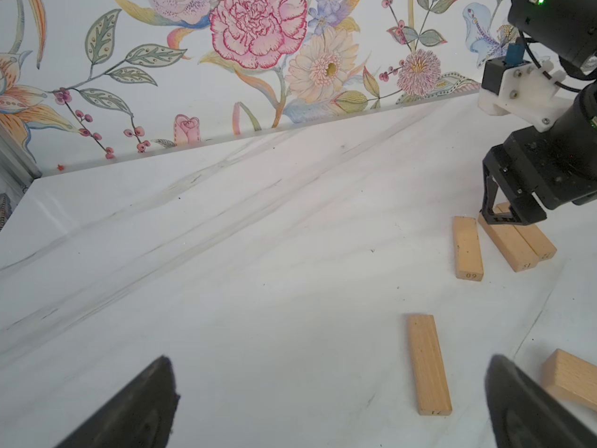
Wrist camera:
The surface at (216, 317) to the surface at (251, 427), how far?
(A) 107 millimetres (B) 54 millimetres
(A) 107 millimetres

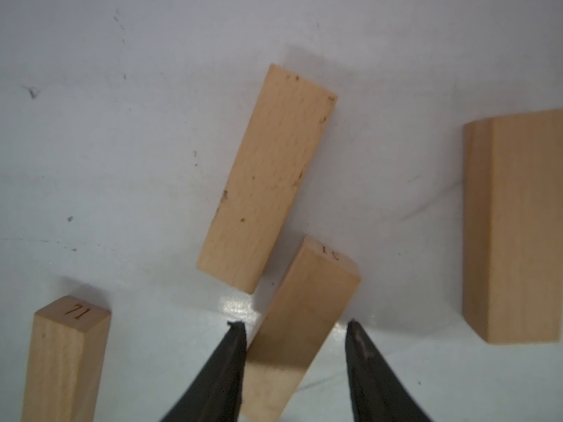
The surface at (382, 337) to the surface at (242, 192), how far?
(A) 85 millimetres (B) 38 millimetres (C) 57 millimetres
(A) 85 millimetres

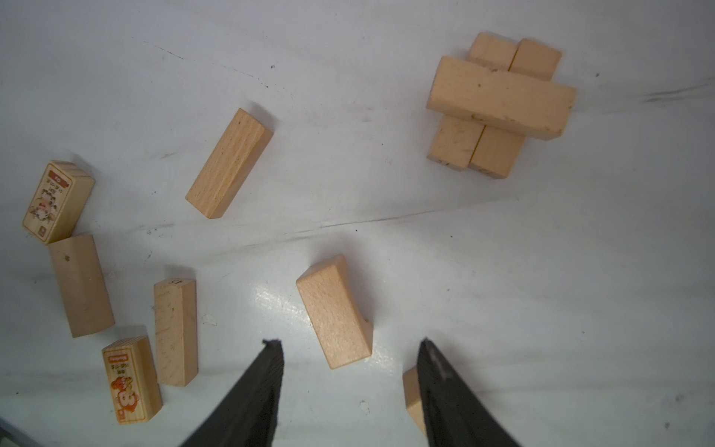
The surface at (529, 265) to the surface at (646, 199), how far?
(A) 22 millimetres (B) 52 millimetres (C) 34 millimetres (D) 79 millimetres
(D) 79 millimetres

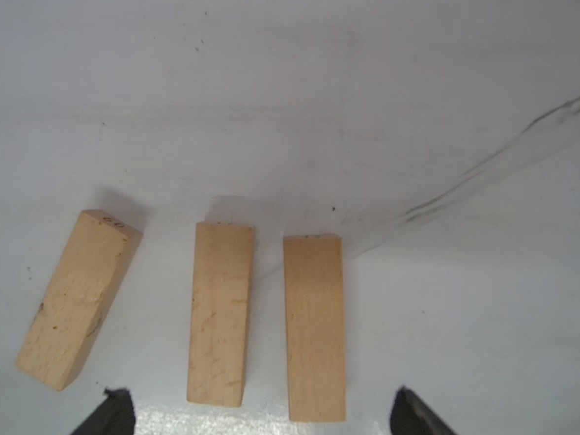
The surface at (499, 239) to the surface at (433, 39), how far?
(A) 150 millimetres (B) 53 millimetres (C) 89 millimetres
(C) 89 millimetres

